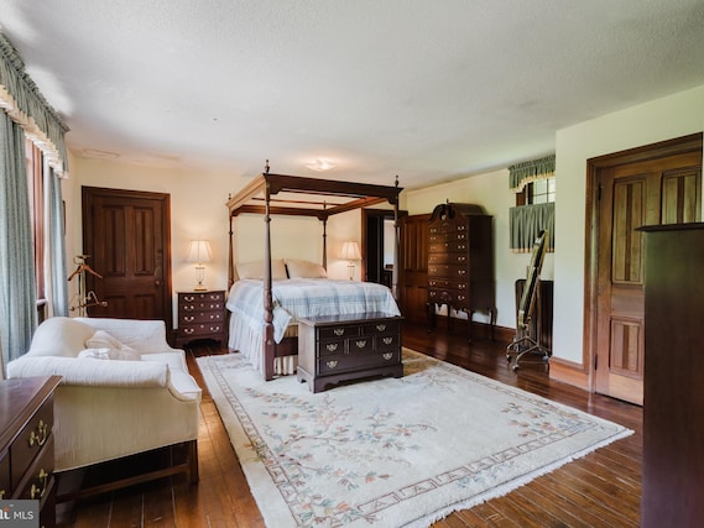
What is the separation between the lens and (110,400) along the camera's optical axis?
1.78 meters

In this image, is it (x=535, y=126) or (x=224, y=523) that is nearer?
(x=224, y=523)

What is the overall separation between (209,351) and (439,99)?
4.05 m

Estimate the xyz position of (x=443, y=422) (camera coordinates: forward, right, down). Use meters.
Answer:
(2.76, 0.68, 1.17)

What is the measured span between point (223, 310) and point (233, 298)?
382 mm

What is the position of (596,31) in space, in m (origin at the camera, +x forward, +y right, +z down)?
(2.09, 1.37, -1.30)

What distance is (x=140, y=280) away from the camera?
5.13 meters

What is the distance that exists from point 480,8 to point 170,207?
4.74 m

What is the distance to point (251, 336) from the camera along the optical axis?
4.20 meters

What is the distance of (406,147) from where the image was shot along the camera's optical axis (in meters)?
4.29

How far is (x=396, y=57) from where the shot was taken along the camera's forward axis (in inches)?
92.3

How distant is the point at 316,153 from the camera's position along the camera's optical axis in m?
4.55

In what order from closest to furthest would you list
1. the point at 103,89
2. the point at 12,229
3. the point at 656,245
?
1. the point at 656,245
2. the point at 12,229
3. the point at 103,89

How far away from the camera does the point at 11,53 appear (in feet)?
7.37

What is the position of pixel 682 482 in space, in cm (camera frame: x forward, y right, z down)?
(118, 104, 69)

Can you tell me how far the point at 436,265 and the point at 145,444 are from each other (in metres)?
4.81

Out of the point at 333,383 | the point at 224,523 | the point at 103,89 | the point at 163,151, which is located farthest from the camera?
the point at 163,151

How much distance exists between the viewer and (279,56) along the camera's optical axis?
7.65 ft

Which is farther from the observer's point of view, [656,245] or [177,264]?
[177,264]

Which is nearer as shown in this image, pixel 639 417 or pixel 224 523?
pixel 224 523

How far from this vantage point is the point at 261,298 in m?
4.02

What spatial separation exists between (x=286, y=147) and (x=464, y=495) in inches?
146

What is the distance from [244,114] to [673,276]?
317cm
